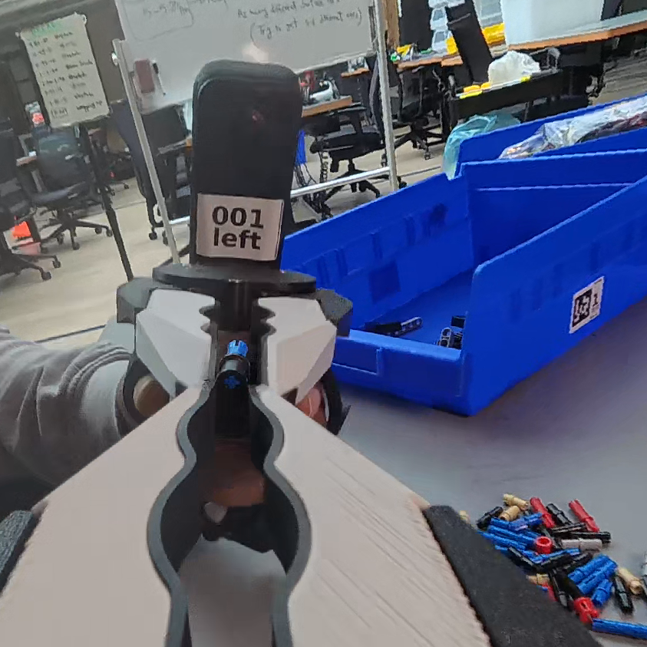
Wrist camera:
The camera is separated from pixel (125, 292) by 23.0 centimeters.
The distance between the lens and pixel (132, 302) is 21.9 centimeters.
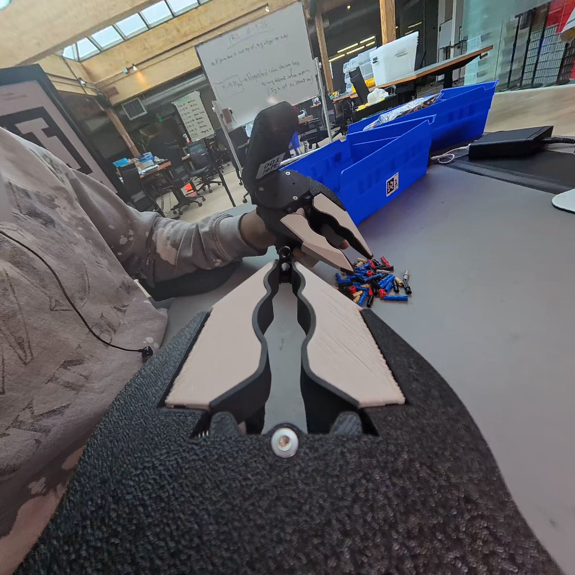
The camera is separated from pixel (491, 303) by 22.0 centimeters.
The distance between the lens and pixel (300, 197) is 29.4 centimeters.
